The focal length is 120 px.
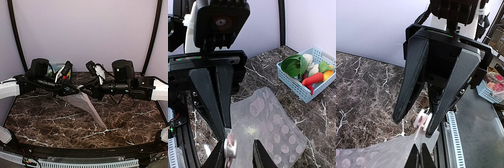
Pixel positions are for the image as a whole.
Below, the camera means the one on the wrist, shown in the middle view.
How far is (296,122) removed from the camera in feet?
1.314

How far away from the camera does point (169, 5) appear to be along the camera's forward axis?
373 mm

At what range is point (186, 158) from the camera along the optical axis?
324 millimetres

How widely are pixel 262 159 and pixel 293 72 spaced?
422 mm

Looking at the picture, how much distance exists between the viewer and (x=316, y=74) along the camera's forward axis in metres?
0.450

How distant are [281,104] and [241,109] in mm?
157

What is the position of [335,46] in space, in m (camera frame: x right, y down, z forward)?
(0.415, -0.182, 0.478)

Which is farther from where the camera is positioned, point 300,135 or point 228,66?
point 300,135

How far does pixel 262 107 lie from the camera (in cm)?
47.0

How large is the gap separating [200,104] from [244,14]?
0.113m

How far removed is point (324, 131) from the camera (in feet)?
1.167

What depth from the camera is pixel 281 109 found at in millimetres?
449

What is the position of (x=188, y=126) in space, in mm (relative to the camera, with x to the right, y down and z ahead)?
(-257, 178, 421)

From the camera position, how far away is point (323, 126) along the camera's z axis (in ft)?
1.214

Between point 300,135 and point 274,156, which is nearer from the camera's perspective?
point 274,156

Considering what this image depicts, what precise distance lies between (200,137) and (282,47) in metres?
0.720

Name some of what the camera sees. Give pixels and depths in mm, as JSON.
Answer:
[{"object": "zip-top bag", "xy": [270, 126], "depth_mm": 407}]

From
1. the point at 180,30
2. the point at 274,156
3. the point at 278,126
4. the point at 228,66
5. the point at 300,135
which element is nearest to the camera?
the point at 228,66
